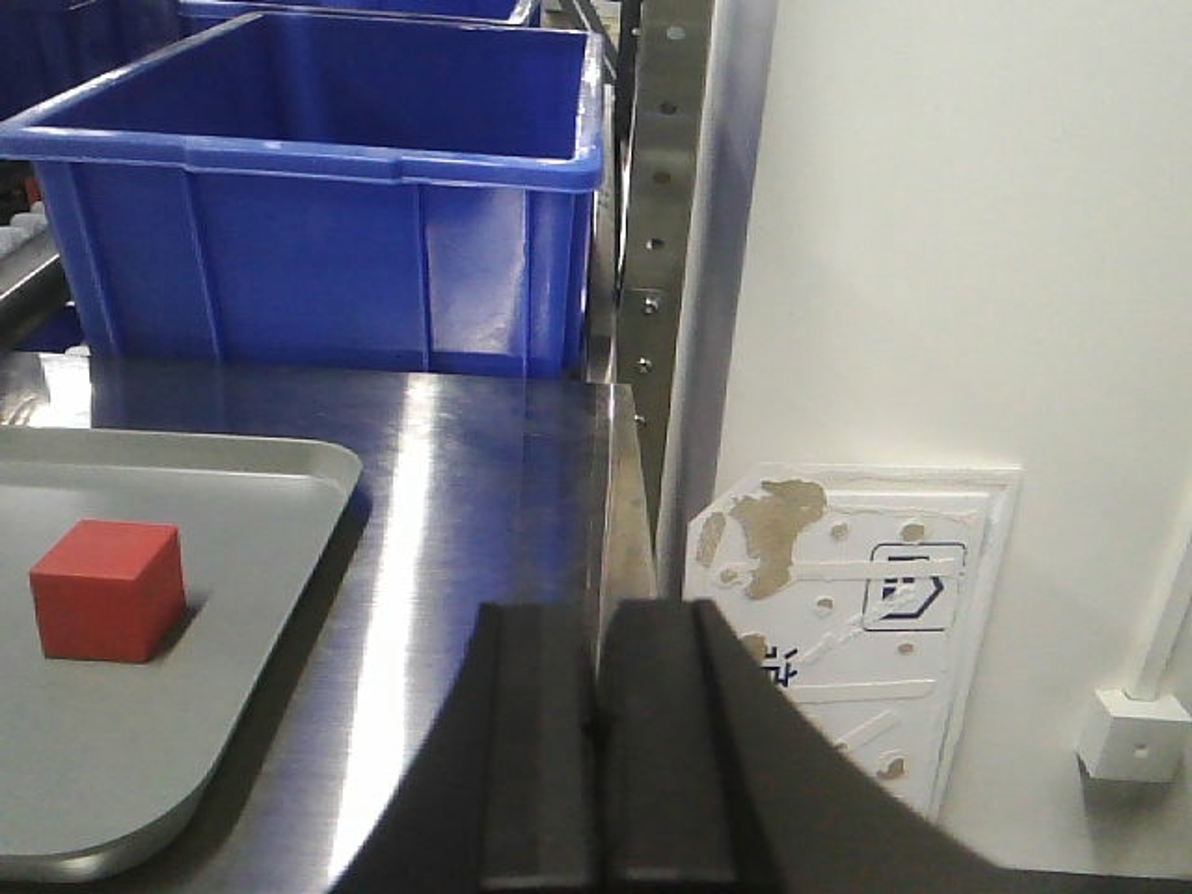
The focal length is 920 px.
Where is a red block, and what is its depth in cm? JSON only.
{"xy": [108, 596], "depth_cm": 31.7}
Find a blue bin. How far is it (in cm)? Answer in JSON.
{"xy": [332, 190], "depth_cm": 54.6}
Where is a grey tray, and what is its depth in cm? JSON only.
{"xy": [108, 745], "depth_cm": 29.5}
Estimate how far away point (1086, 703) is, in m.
0.95
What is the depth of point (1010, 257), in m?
0.78
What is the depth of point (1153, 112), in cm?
72.6
